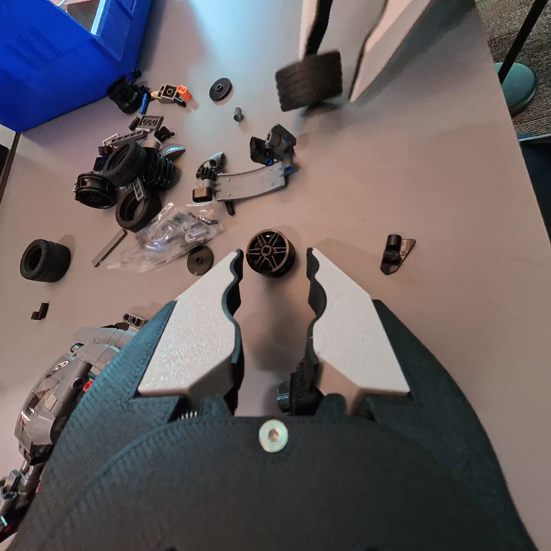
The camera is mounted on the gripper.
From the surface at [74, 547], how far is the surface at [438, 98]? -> The estimated distance from the surface at [438, 98] to the surface at [74, 547] is 0.232 meters.
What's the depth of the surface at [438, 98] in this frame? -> In camera coordinates, the surface at [438, 98] has a depth of 0.145 meters.
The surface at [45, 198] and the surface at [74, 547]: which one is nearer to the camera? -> Comparing the surface at [45, 198] and the surface at [74, 547], the smaller distance from the camera belongs to the surface at [74, 547].
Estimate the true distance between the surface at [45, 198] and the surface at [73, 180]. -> The distance separating the surface at [45, 198] and the surface at [73, 180] is roughly 0.055 meters.
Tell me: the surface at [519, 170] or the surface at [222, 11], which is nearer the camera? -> Between the surface at [519, 170] and the surface at [222, 11], the lens is nearest to the surface at [519, 170].
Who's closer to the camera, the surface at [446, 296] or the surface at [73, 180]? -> Checking the surface at [446, 296] against the surface at [73, 180], the one with less depth is the surface at [446, 296].
